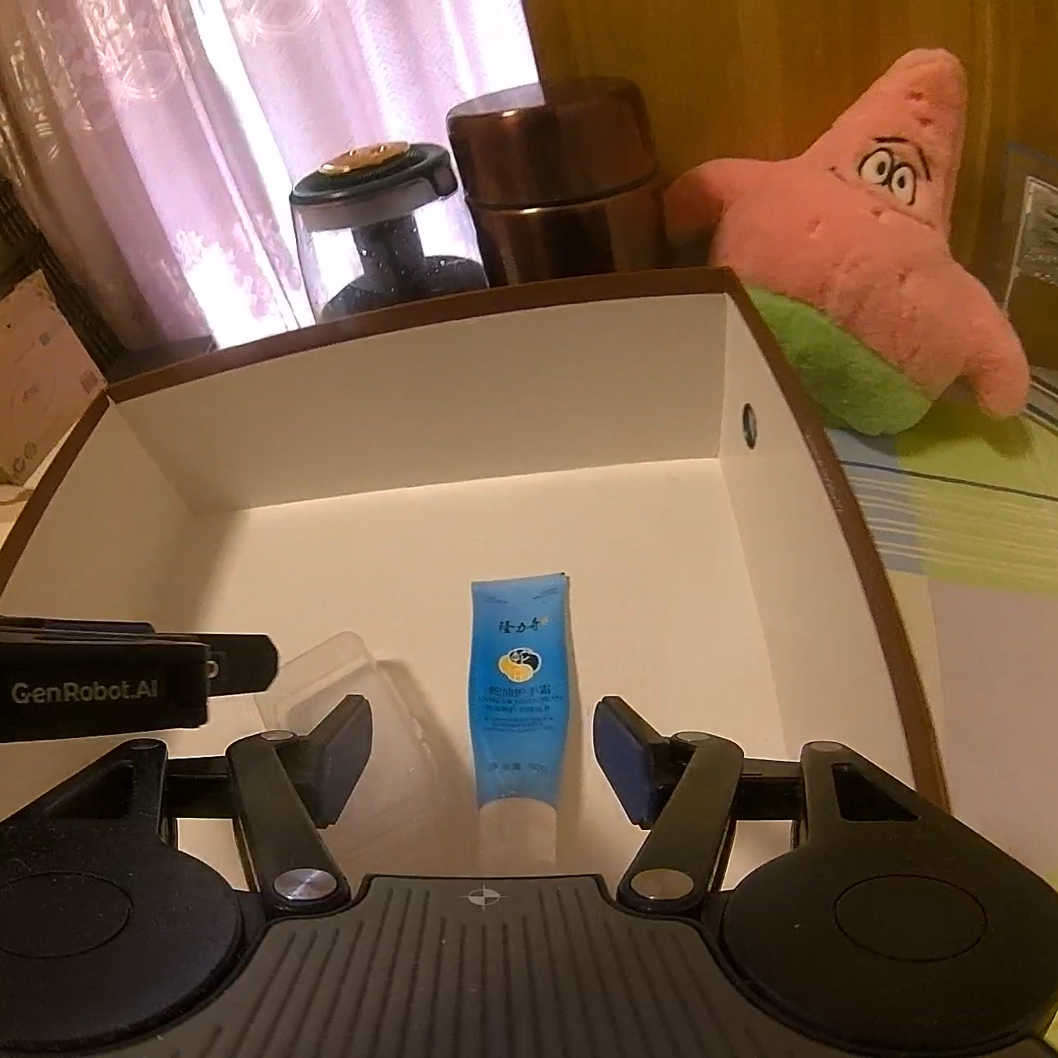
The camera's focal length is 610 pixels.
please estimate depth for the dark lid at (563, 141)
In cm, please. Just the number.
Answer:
24.5
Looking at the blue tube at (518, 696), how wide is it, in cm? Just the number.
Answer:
4.3
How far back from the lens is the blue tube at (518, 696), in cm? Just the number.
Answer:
25.2
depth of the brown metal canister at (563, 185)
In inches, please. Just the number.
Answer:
10.3
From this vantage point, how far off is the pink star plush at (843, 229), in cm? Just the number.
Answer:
22.8
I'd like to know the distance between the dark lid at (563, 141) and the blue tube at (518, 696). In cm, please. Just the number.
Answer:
26.5
